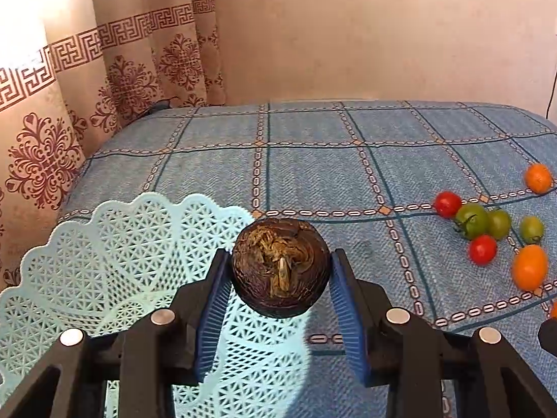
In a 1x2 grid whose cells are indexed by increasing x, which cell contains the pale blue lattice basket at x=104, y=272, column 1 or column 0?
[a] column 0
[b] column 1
[a] column 0
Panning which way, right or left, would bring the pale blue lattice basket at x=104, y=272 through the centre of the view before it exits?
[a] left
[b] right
[a] left
